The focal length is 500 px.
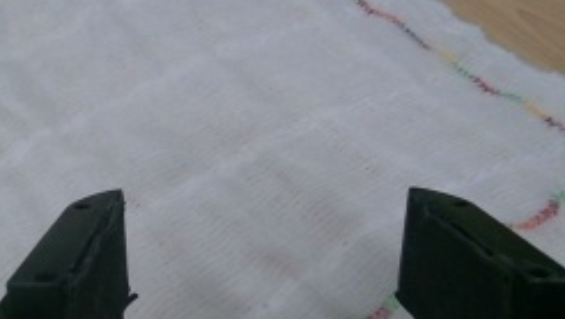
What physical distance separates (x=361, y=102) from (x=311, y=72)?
0.03 meters

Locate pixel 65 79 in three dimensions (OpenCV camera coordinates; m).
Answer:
(-0.088, -0.033, 0.194)

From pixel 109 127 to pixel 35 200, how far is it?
0.04 m

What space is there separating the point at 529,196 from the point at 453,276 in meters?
0.12

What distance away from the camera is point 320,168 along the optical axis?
0.605ft

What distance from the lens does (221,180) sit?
0.18 meters

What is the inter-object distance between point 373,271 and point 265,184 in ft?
0.15

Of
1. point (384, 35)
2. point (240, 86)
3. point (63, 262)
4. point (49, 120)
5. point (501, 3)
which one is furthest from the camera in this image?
point (501, 3)

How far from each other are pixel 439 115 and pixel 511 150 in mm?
29

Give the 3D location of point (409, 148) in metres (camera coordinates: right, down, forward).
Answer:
(0.047, -0.004, 0.195)

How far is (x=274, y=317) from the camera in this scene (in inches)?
5.94

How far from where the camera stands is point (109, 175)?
17.2 centimetres

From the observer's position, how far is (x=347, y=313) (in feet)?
0.51

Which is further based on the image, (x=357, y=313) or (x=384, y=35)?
(x=384, y=35)

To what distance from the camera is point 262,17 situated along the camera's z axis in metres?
0.23

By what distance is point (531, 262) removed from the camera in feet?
0.24

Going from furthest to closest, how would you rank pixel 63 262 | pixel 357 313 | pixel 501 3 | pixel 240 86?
pixel 501 3 > pixel 240 86 > pixel 357 313 > pixel 63 262

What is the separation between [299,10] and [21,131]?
0.431 ft

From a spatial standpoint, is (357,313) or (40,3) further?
(40,3)

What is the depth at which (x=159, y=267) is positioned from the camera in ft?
0.51

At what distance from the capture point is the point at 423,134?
0.655ft

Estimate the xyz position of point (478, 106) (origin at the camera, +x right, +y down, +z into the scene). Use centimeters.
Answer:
(7.7, -2.1, 21.1)
